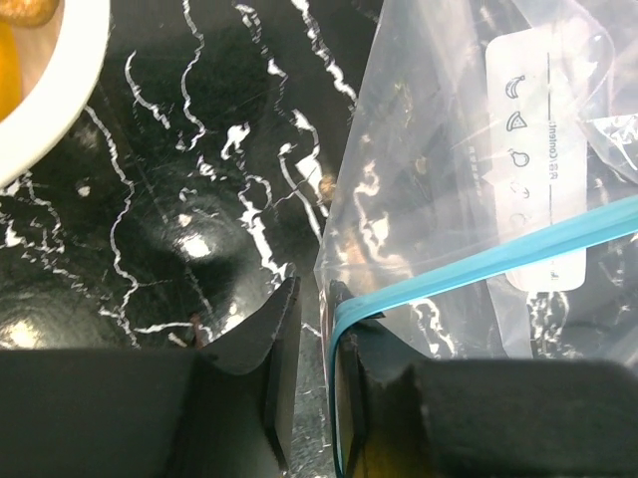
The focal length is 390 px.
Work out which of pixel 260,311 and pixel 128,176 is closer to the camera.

Pixel 260,311.

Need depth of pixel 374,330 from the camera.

About 0.097 metres.

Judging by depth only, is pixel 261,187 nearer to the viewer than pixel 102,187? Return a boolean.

False

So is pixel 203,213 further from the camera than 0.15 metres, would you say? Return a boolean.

True

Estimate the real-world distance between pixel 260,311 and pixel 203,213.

About 0.117 metres.

